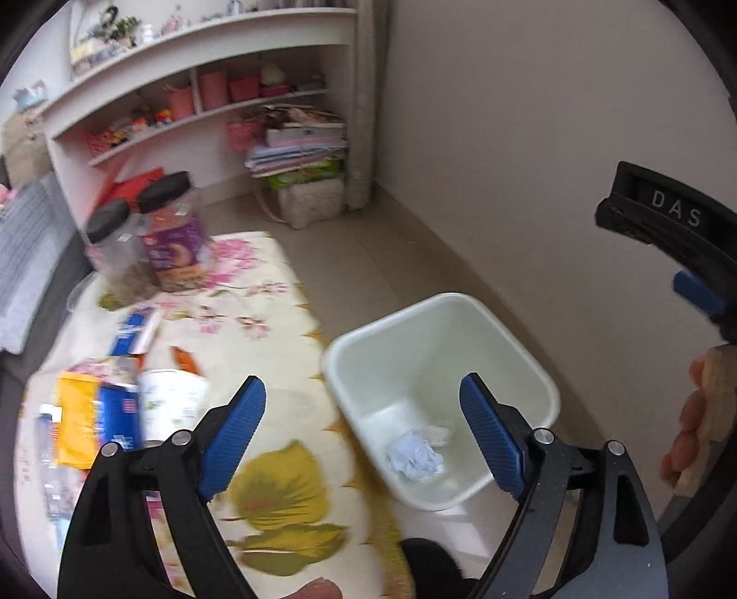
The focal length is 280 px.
Question: Where along the depth axis is the floral table at x=277, y=484, counting from the camera? Answer in a sentence.
Answer: From the lens, the floral table at x=277, y=484 is about 0.218 m away.

Question: Distance of the spot at pixel x=270, y=424 from the lens? Answer in a sentence.
Answer: The spot at pixel x=270, y=424 sits 0.259 m from the camera.

Question: By what amount is the spot at pixel x=394, y=131 deeper than the crumpled paper wad at x=417, y=456? Answer in a sentence.
Answer: The front-to-back separation from the crumpled paper wad at x=417, y=456 back to the spot at pixel x=394, y=131 is 0.365 m.

Question: Locate a white bin with one point.
Answer: x=440, y=392

Question: Is the spot at pixel x=462, y=147 nearer the camera than the spot at pixel x=567, y=194, or is it the reverse? Answer in a sentence.
Answer: Of the spot at pixel x=567, y=194 and the spot at pixel x=462, y=147, the one nearer the lens is the spot at pixel x=567, y=194.

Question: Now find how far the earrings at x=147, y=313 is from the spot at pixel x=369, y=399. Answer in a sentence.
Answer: This photo doesn't show any earrings.

